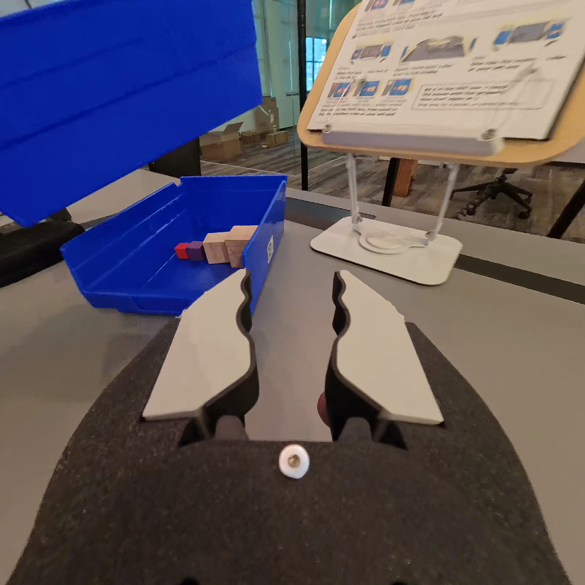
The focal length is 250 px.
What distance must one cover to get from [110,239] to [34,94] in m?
0.18

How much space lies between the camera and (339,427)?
0.641 ft

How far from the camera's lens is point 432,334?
0.916 ft

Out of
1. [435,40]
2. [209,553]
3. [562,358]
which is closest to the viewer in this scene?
[209,553]

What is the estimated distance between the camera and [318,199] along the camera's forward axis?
63.9 centimetres

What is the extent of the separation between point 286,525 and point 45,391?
0.33 metres

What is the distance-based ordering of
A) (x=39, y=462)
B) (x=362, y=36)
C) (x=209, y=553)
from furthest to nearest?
1. (x=362, y=36)
2. (x=39, y=462)
3. (x=209, y=553)

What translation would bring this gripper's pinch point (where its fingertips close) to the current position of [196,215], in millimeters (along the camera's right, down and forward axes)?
(-202, -150, 370)

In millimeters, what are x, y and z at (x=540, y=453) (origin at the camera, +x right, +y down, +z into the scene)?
(189, 122, 186)

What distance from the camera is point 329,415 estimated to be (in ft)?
0.67

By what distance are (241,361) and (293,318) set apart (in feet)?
0.78

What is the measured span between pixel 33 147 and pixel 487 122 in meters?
0.41

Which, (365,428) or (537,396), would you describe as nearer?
(365,428)

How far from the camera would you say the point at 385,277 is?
1.203 feet

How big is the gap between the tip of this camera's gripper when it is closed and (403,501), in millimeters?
112

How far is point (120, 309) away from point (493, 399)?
40.9 cm

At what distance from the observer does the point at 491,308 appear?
12.02 inches

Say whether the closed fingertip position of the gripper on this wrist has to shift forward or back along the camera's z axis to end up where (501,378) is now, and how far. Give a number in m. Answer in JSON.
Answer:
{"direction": "forward", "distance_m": 0.091}

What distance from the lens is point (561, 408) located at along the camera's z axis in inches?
8.27

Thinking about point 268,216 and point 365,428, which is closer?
point 365,428

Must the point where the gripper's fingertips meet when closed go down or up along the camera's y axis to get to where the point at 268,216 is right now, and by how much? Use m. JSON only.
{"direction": "up", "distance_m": 0.090}

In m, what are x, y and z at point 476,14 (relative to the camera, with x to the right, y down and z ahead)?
(0.217, -0.327, 0.289)

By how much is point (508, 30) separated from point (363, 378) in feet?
1.41

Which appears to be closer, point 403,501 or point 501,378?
point 403,501

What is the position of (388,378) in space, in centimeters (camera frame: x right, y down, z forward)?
(2.8, 2.5, 7.0)

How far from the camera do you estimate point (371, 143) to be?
32.0 cm

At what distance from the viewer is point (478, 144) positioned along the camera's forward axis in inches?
10.04
